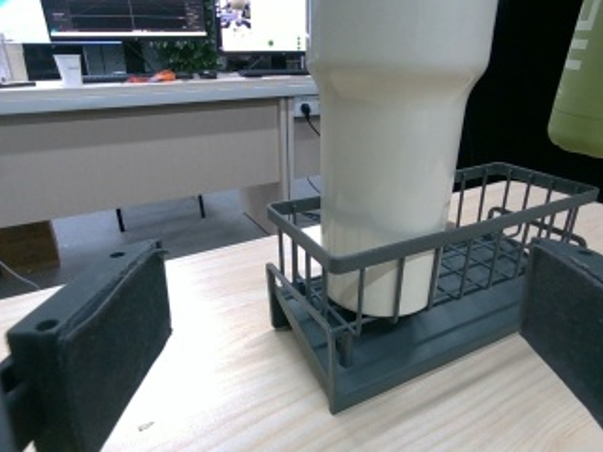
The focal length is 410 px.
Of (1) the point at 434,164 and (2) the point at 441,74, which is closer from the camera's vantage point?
(2) the point at 441,74

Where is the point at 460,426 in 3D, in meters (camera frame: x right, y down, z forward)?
(0.091, 0.115, 0.231)

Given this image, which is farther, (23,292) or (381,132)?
(23,292)

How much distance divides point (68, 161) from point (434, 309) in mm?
1390

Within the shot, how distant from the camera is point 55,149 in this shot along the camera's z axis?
1325mm

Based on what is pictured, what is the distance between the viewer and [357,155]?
0.700ft

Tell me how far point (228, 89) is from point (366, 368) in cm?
137.2

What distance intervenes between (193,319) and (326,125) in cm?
19.8

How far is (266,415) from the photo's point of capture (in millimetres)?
242

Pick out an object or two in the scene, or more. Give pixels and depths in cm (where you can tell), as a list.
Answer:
- dark wire basket (440, 319)
- cream tumbler (391, 161): 20.9 cm
- long desk (102, 142): 137.9 cm

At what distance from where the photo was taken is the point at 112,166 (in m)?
1.42

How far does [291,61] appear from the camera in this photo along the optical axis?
1998 mm

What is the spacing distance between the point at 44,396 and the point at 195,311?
0.29 m

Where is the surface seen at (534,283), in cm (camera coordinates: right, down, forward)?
(5.2, 1.3, 8.9)

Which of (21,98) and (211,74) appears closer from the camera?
(21,98)

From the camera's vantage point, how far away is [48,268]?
174.6 centimetres

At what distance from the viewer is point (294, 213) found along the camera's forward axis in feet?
0.93

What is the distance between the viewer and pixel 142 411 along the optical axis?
0.811ft
